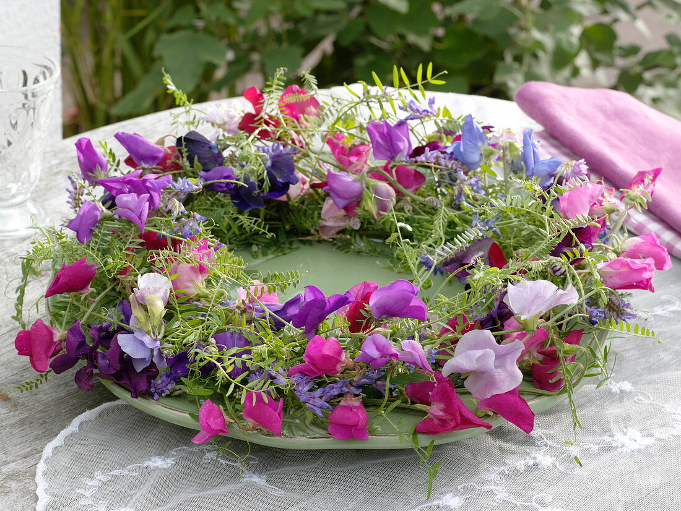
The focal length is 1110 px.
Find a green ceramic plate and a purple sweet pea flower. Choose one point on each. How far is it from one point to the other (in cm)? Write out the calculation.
Green ceramic plate: at (307, 433), depth ≈ 55.4 cm
Purple sweet pea flower: at (485, 364), depth ≈ 54.0 cm
Gap across the image ≈ 9.4 cm
Depth gap = 55.4 - 54.0 = 1.4 cm
Distance = sqrt(gap across the image^2 + depth gap^2) = sqrt(9.4^2 + 1.4^2) = 9.5 cm
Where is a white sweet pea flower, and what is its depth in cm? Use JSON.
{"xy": [537, 297], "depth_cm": 54.7}
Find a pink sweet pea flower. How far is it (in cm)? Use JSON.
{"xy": [447, 411], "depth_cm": 55.0}
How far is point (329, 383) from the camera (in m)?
0.563
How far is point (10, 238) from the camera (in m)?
0.753
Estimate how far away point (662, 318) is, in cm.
72.4
